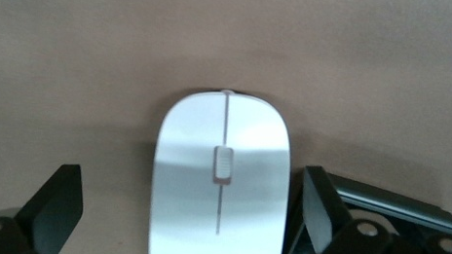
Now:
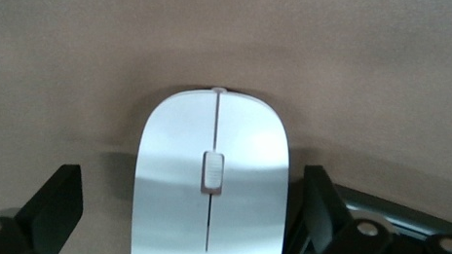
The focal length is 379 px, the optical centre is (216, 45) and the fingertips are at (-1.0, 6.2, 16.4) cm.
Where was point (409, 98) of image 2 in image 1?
[395, 98]
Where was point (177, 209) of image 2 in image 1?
[191, 197]
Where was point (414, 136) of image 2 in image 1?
[399, 132]
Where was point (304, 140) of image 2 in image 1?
[302, 136]
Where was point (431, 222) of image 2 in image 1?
[414, 204]
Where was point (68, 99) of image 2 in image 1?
[92, 100]
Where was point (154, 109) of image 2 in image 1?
[170, 109]
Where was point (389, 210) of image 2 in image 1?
[377, 195]
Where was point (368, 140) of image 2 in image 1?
[359, 136]
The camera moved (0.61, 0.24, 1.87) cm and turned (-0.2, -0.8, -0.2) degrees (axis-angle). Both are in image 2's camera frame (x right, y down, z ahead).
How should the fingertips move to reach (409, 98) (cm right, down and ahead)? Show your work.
Match in image 1: (395, 98)
Lens distortion: small
Corrected for the turn = (395, 98) rotated by (0.2, 0.8, 0.2) degrees = (401, 98)
Disparity in x = 401 - 409 = -8 px, too small to triangulate
Depth by eye: about 14.7 cm
Right of the camera = (x - centre x) * depth / focal length = (409 - 216) * 14.7 / 379 = 7.5 cm
Down from the camera = (y - centre y) * depth / focal length = (98 - 45) * 14.7 / 379 = 2.1 cm
From the fingertips = (right, down, depth) - fingertips = (7.5, 2.1, 14.7) - (-1.0, 6.2, 16.4) = (8.5, -4.1, -1.7) cm
If I closed now, would that point be between the fingertips? no
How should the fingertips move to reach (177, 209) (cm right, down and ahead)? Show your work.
Match in image 1: (191, 197)
Lens distortion: small
Corrected for the turn = (191, 197) rotated by (0.2, 0.8, 0.2) degrees = (196, 195)
Disparity in x = 196 - 177 = 19 px
Pixels from centre = 196 - 216 = -20 px
Depth = (focal length * move right - pixels from centre * move ahead) / disparity = (379 * 0.61 - (-20) * 1.87) / 19 = (231.19 - (-37.4)) / 19 = 268.59 / 19 = 14.1 cm
Right of the camera = (x - centre x) * depth / focal length = (177 - 216) * 14.1 / 379 = -1.5 cm
Down from the camera = (y - centre y) * depth / focal length = (209 - 45) * 14.1 / 379 = 6.1 cm
From the fingertips = (right, down, depth) - fingertips = (-1.5, 6.1, 14.1) - (-1.0, 6.2, 16.4) = (-0.5, -0.1, -2.3) cm
If I closed now, would that point be between the fingertips? yes
